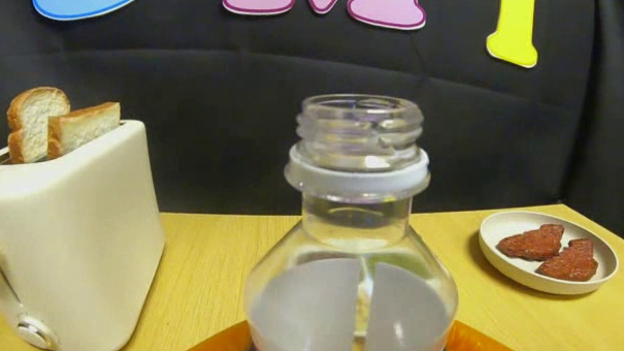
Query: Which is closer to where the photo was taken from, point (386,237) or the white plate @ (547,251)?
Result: point (386,237)
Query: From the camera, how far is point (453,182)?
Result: around 65.3 centimetres
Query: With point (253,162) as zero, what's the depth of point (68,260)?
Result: around -38.4 centimetres
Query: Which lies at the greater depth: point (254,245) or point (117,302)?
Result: point (254,245)
